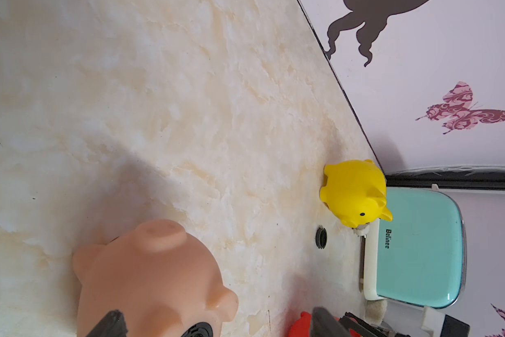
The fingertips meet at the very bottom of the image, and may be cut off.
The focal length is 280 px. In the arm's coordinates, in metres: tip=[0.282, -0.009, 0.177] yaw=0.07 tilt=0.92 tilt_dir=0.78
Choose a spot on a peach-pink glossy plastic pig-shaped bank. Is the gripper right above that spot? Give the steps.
Peach-pink glossy plastic pig-shaped bank: pixel (152, 275)
Spot straight below the gripper: (63, 252)
Error right in the picture ≈ 0.025 m
Error up in the picture ≈ -0.004 m
Picture right, in the arm's axes = (cos(yaw), sin(yaw)) = (cos(0.07), sin(0.07)) = (0.998, 0.070)
Picture up, in the arm's axes = (-sin(yaw), cos(yaw)) = (-0.070, 0.998)
Move = error right · picture right + error up · picture up = 0.025 · (0.998, 0.070) + (-0.004) · (-0.070, 0.998) = (0.025, -0.002) m
Goal = tip + move = (0.282, -0.009) + (0.025, -0.002) = (0.307, -0.011) m
Length of the move = √(0.025² + (-0.002)²) = 0.025 m
Lined up (within 0.02 m)? 0.025 ≥ 0.02, so no
